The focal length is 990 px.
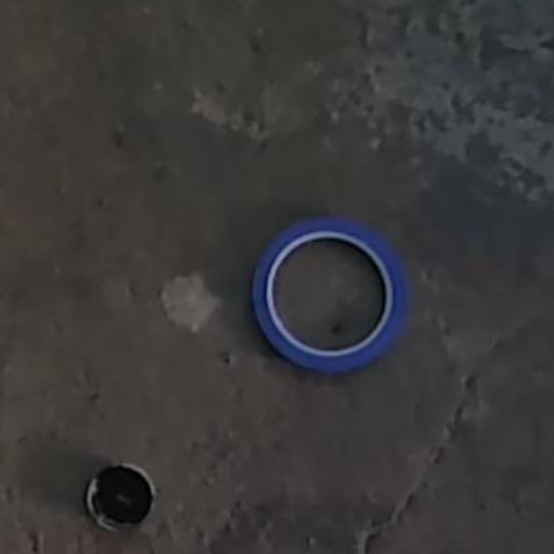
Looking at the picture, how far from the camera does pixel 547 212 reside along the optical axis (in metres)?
0.68

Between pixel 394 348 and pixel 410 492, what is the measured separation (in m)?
0.09

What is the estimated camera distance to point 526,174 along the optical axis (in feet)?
2.25

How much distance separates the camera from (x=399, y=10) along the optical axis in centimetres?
70.8

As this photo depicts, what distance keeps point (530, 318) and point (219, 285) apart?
8.03 inches

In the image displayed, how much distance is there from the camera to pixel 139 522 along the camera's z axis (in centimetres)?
61.1

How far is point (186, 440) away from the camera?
2.049ft

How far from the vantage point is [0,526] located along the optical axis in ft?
1.98

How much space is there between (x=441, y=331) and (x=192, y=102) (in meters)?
0.23

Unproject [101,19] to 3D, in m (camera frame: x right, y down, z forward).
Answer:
(-0.122, -0.178, 0.684)

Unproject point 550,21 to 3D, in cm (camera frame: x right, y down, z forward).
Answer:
(18.9, -17.7, 71.0)

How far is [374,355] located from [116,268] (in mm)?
178

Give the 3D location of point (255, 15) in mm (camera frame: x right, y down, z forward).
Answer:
(-15, -182, 697)

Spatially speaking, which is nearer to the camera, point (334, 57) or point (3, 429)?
point (3, 429)

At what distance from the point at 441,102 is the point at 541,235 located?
0.373ft

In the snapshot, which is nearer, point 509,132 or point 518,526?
point 518,526

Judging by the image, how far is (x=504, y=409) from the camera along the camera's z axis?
25.40 inches

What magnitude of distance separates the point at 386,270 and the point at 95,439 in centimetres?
21.4

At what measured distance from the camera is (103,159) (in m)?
0.67

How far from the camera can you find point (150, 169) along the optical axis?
66.9 centimetres
